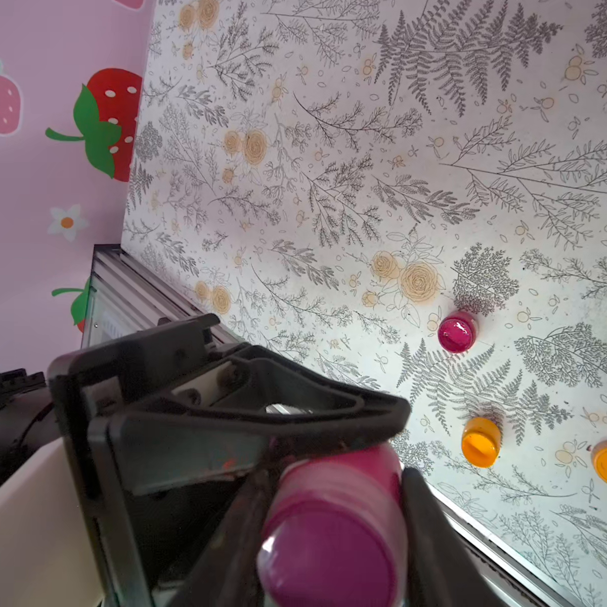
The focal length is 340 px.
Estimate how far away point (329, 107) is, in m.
0.379
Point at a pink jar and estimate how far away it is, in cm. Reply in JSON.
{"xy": [333, 557], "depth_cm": 7.3}
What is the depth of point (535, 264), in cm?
30.0
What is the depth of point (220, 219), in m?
0.480
